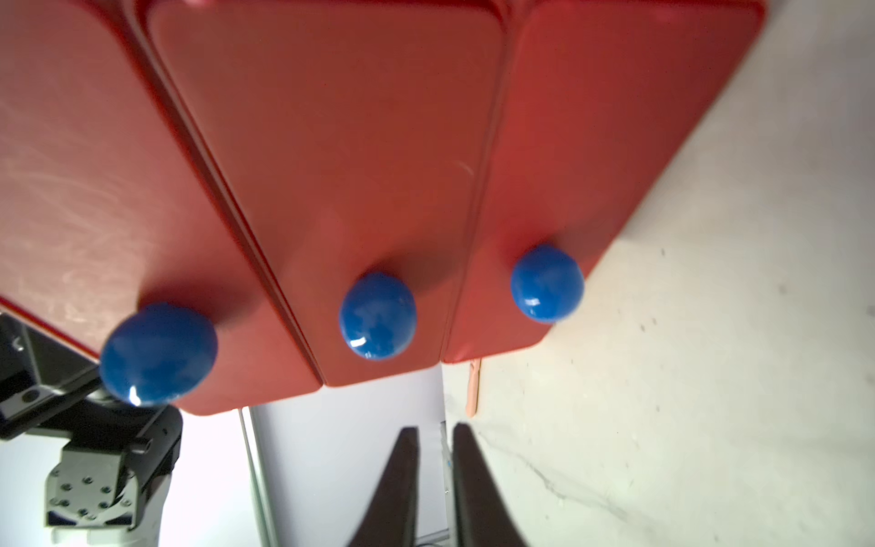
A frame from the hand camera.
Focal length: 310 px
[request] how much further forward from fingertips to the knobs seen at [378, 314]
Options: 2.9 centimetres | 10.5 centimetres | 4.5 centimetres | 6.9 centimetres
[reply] 2.9 centimetres
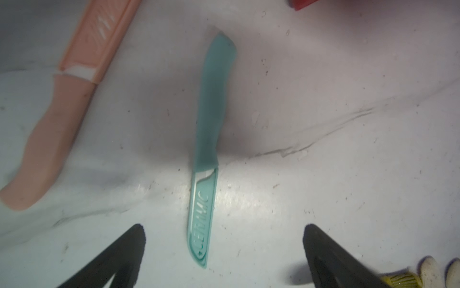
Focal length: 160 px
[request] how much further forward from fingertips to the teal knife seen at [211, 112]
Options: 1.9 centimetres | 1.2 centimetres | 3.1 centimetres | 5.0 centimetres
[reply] 5.0 centimetres
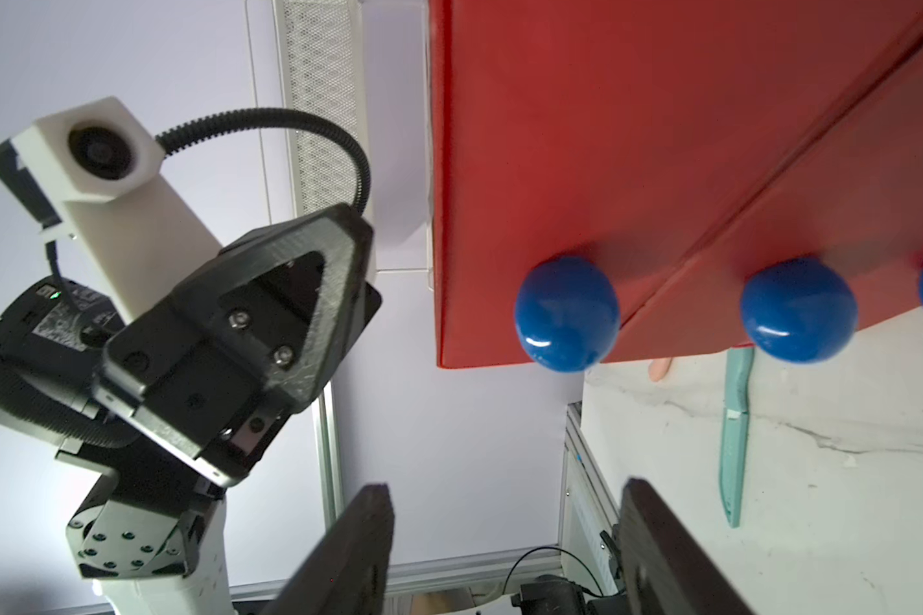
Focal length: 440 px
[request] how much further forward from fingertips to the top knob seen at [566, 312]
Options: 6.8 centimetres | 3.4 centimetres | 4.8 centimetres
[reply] 3.4 centimetres
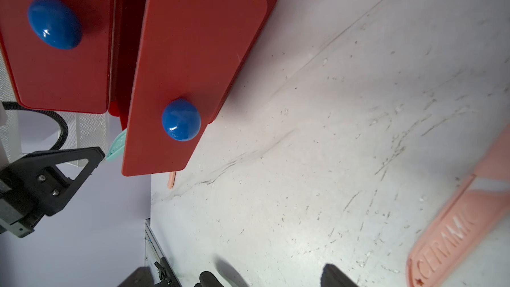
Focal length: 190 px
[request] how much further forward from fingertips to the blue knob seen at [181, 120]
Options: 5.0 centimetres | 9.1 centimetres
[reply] 9.1 centimetres
